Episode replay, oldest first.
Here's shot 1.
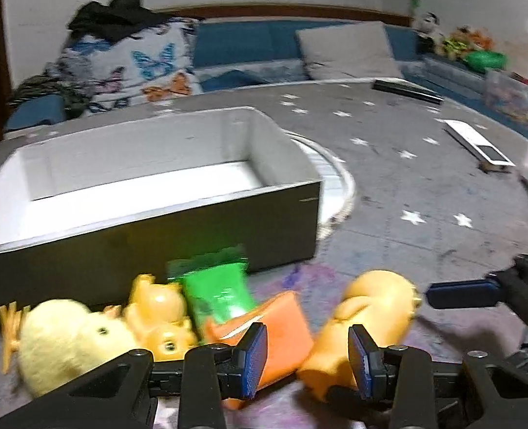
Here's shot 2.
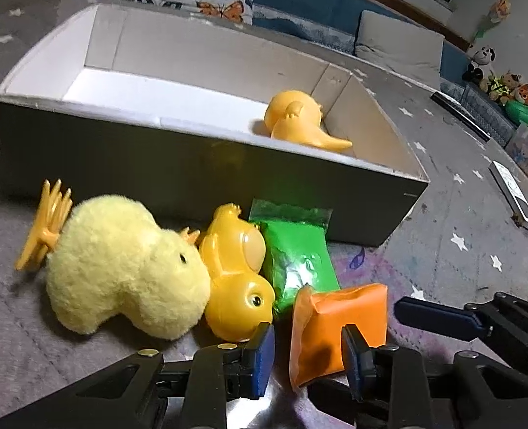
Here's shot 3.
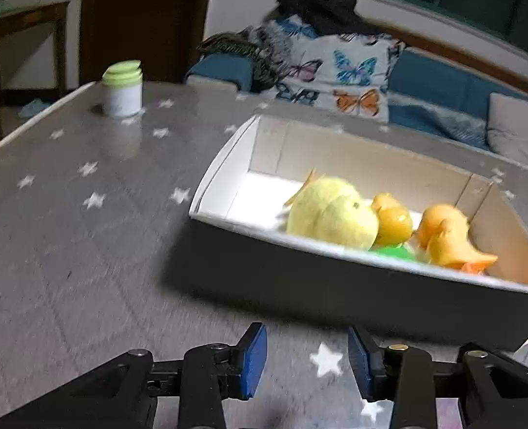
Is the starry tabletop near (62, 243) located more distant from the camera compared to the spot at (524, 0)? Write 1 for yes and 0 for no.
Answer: 0
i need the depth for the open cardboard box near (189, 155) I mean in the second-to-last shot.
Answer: 0.187m
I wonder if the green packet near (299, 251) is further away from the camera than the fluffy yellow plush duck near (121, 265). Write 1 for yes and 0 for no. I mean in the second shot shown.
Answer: 1
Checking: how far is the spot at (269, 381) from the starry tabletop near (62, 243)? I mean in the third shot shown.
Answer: 0.211m
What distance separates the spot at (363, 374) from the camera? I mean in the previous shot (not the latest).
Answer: 0.097m
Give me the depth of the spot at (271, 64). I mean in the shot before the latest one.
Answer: 0.349m
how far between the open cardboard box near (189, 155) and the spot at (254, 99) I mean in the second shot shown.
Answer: 0.208m
